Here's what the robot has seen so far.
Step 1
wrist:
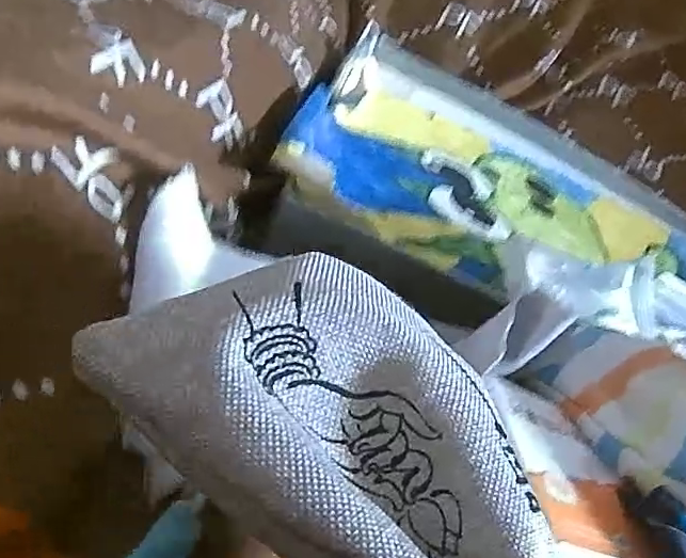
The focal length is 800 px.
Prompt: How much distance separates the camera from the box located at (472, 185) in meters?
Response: 0.512 metres

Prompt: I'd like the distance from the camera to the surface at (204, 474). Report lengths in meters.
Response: 0.133 metres

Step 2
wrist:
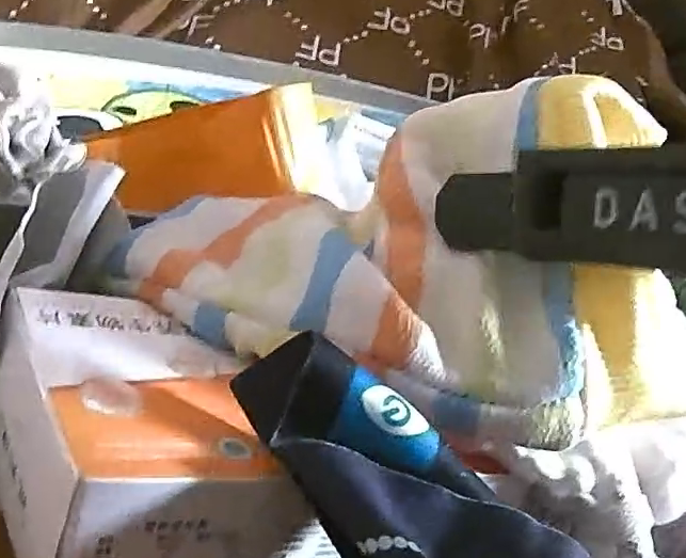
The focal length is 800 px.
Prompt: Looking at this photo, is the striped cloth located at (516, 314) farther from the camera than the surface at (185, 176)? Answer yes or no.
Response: no

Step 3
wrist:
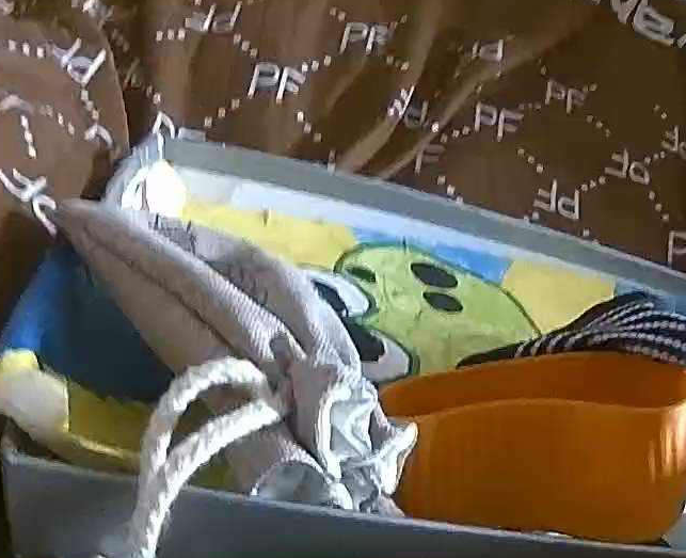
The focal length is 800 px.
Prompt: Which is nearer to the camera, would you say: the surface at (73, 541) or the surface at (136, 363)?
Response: the surface at (73, 541)

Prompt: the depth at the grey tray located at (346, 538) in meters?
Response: 0.189 metres

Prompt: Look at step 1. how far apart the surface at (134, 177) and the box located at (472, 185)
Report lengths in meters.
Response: 0.281 metres

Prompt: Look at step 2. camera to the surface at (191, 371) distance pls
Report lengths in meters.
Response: 0.181 metres

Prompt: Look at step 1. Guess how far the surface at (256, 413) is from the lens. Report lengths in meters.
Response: 0.133 metres

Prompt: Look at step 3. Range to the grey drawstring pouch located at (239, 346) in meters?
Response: 0.198 metres

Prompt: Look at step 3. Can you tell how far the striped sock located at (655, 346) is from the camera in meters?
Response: 0.223 metres

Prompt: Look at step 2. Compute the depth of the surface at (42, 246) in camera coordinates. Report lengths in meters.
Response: 0.191 metres

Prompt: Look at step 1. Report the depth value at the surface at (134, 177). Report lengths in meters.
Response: 0.279 metres

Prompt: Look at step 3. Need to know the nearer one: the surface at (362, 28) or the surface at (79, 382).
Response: the surface at (79, 382)

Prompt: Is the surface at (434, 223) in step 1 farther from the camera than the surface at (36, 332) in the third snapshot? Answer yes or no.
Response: yes

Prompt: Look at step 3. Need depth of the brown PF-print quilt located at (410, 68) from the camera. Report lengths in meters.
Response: 0.501 metres

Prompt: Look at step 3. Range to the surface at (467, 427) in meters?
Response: 0.213 metres

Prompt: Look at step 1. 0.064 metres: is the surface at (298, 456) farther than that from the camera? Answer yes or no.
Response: yes

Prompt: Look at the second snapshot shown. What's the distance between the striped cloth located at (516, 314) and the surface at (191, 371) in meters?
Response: 0.075 metres

